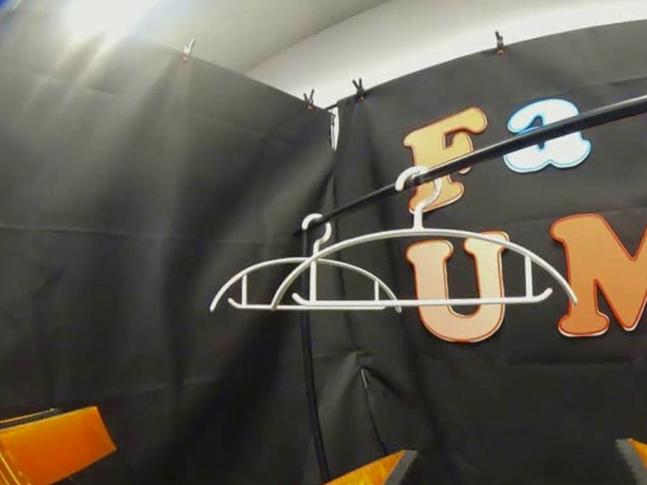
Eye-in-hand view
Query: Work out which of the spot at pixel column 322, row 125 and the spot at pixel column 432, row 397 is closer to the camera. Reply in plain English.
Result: The spot at pixel column 432, row 397 is closer.
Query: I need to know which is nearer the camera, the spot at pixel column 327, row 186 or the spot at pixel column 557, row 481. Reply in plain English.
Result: The spot at pixel column 557, row 481 is the nearer one.
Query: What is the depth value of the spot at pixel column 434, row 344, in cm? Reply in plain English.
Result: 109.9 cm from the camera.
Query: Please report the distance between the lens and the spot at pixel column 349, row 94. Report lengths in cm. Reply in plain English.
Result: Roughly 159.9 cm from the viewpoint.
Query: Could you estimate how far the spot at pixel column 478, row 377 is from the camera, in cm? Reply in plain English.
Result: It's 97.1 cm away.
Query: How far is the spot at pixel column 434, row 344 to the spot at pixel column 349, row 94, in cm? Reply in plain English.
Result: That's roughly 115.2 cm.
